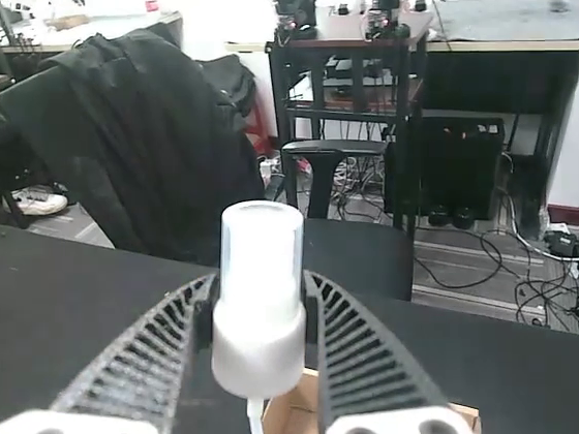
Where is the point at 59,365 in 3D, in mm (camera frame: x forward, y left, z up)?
(468, 229, -147)

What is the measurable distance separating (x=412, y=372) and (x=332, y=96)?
1.257 metres

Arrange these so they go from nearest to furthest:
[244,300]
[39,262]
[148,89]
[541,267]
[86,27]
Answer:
1. [244,300]
2. [39,262]
3. [148,89]
4. [541,267]
5. [86,27]

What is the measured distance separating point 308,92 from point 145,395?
127.1 centimetres

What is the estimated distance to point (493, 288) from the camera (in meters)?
1.447

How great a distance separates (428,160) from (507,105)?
0.317 meters

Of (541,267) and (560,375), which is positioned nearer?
(560,375)

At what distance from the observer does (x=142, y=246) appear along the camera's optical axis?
2.852 feet

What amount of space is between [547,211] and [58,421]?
6.146 feet

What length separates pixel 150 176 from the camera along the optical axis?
33.45 inches

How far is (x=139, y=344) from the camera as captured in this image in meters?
0.095

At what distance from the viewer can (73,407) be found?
79mm

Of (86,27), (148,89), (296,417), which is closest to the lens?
(296,417)

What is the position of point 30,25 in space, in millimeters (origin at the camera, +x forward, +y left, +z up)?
(2119, 1200, 889)

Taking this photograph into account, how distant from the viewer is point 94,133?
2.546 ft

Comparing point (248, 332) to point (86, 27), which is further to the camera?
point (86, 27)

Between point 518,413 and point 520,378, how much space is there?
1.32 inches

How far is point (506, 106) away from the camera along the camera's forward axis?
164.9 centimetres

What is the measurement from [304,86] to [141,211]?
2.125 ft

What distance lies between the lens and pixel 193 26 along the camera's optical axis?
1.895 meters

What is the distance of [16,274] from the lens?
0.585 meters

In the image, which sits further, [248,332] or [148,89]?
[148,89]

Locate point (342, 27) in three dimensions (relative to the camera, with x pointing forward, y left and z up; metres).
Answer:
(1.206, -0.138, 0.491)
